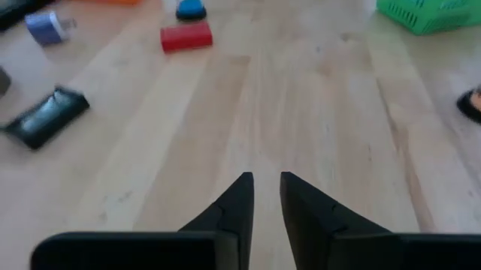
Input: What left-right shift would put the TCP in line with the red block at pixel [183, 37]? Tell me briefly.
Output: Something like 8.2 cm left.
Input: Is the gripper going to be short of the red block at pixel [183, 37] even after moving 49 cm in the direction it points? Reply YES or NO.
Output: NO
Input: Should the gripper go up or down in the onboard camera view so it's aimed squarely at the red block at pixel [183, 37]? Tell me briefly.
Output: I'd say up.
